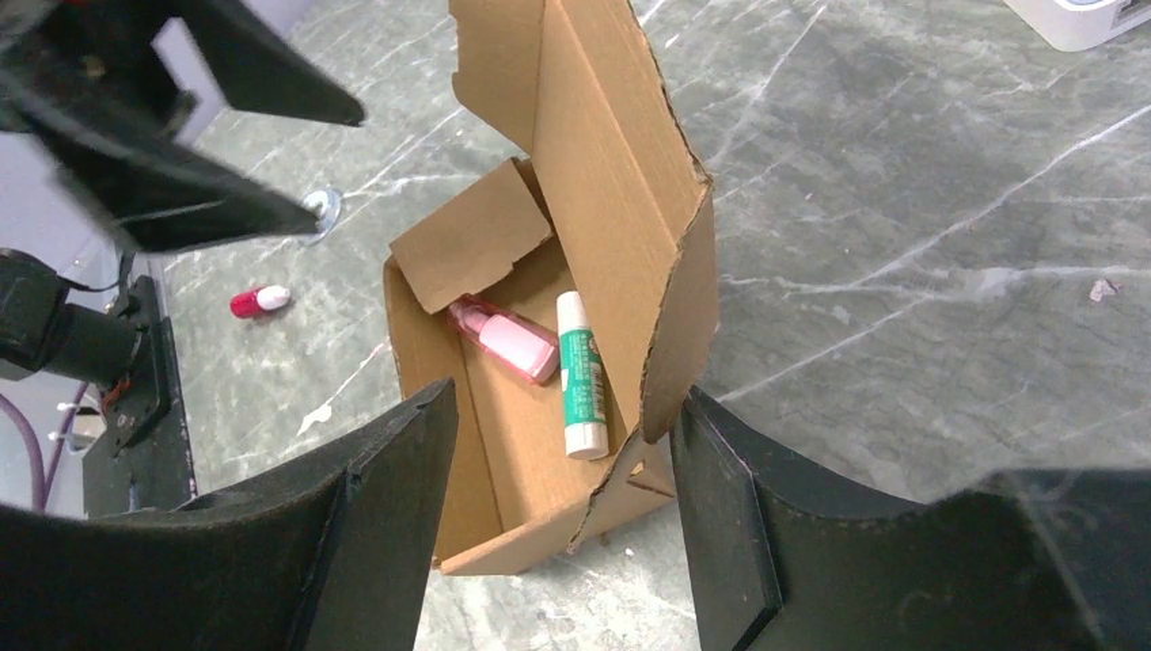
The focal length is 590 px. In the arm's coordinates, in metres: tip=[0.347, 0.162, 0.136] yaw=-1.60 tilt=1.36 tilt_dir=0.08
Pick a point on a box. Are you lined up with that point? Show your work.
Box: at (585, 220)
Spot straight below the gripper: (716, 484)
Gap right in the picture ≈ -0.020 m
Gap up in the picture ≈ 0.091 m
Picture right, in the arm's axes = (cos(yaw), sin(yaw)) = (cos(-1.60), sin(-1.60)) = (-0.029, -1.000)
Picture up, in the arm's axes = (-sin(yaw), cos(yaw)) = (1.000, -0.029)
Move = gap right × picture right + gap up × picture up = -0.020 × (-0.029, -1.000) + 0.091 × (1.000, -0.029) = (0.092, 0.017) m
Target = tip + move = (0.347, 0.162) + (0.092, 0.017) = (0.439, 0.179) m
Length of the move = √(0.092² + 0.017²) = 0.094 m
Lined up (within 0.02 m)? 0.094 ≥ 0.02, so no
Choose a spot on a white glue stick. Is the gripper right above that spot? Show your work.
White glue stick: at (581, 365)
Spot straight below the gripper: (716, 484)
Gap right in the picture ≈ -0.053 m
Gap up in the picture ≈ 0.056 m
Picture right, in the arm's axes = (cos(yaw), sin(yaw)) = (cos(-1.60), sin(-1.60)) = (-0.029, -1.000)
Picture up, in the arm's axes = (-sin(yaw), cos(yaw)) = (1.000, -0.029)
Move = gap right × picture right + gap up × picture up = -0.053 × (-0.029, -1.000) + 0.056 × (1.000, -0.029) = (0.058, 0.051) m
Target = tip + move = (0.347, 0.162) + (0.058, 0.051) = (0.405, 0.213) m
Length of the move = √(0.058² + 0.051²) = 0.077 m
Lined up (within 0.02 m)? 0.077 ≥ 0.02, so no
